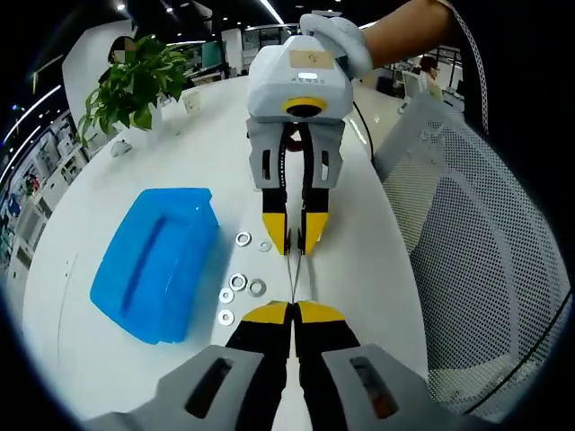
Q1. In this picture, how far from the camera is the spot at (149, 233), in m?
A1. 0.212 m

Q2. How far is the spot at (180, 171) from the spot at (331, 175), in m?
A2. 0.300 m

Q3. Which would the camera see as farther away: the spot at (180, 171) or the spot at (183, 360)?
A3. the spot at (180, 171)

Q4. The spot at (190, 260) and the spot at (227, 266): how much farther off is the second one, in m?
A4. 0.029 m

